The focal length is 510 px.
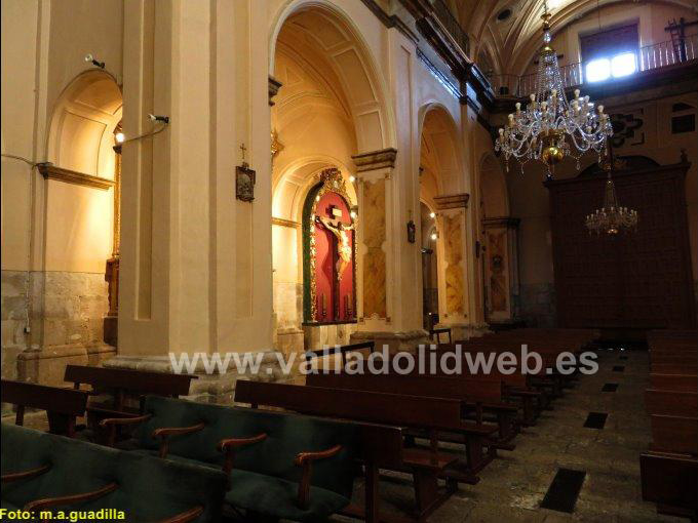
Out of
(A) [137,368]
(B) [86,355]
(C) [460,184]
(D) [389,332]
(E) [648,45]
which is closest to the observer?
(A) [137,368]

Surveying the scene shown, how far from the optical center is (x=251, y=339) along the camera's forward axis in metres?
5.35

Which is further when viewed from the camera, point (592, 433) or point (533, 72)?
point (533, 72)

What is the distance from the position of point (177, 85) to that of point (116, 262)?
2990 millimetres

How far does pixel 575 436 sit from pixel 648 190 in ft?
35.4

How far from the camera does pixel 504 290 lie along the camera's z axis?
49.4 ft

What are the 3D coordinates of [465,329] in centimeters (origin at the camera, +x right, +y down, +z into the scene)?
(270, 158, 1181)

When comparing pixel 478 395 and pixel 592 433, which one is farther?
pixel 592 433

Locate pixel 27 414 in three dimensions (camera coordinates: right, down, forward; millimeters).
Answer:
(-3441, 1641, 5464)

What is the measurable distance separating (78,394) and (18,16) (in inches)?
228

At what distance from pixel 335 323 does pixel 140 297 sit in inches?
345

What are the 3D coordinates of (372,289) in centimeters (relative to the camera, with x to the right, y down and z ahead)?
(40, 49, 887)

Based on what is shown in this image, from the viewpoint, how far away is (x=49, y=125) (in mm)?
6520

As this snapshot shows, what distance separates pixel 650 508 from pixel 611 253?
39.2ft

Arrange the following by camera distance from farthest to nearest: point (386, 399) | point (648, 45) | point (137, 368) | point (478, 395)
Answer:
point (648, 45), point (137, 368), point (478, 395), point (386, 399)

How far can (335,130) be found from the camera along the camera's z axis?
11735 millimetres

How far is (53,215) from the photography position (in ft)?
21.4

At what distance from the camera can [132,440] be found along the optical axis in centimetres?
339

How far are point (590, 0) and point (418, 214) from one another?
1083 cm

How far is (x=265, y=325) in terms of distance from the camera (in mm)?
5521

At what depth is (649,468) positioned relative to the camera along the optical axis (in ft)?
5.46

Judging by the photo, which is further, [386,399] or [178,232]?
[178,232]

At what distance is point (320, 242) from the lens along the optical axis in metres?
14.0
